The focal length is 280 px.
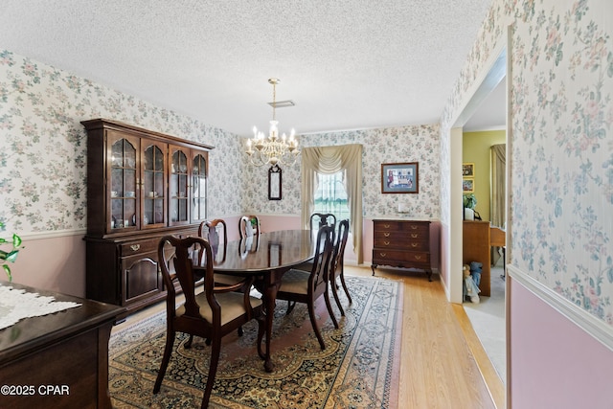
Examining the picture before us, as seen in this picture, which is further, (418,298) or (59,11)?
(418,298)

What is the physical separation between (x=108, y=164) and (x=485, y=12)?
3460 mm

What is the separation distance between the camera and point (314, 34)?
211cm

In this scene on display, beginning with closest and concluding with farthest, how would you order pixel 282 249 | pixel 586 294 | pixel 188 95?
pixel 586 294 → pixel 282 249 → pixel 188 95

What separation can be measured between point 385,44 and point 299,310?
8.84ft

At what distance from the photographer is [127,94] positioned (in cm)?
340

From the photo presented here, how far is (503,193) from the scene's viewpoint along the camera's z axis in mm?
4758

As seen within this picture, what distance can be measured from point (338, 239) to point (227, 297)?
4.19ft

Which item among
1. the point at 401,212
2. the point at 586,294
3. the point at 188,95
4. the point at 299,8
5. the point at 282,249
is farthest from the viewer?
the point at 401,212

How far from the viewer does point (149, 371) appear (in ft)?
6.69

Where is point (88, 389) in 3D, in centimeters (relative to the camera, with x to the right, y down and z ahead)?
(-77, 65, 99)

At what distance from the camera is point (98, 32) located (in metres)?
2.11

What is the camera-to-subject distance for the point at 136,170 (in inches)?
124

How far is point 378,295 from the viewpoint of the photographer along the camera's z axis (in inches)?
141

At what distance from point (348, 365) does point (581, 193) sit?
1820 millimetres

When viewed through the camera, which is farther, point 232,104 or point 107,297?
point 232,104

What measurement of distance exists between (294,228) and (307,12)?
4162 mm

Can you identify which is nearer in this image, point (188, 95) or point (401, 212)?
point (188, 95)

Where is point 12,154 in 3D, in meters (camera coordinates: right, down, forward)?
(-2.57, -0.44, 2.47)

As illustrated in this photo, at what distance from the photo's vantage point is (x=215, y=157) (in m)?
5.01

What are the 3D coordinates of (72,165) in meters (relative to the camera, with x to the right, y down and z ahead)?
(-2.39, -0.40, 2.87)

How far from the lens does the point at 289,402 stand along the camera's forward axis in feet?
5.64

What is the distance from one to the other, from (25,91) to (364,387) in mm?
3727
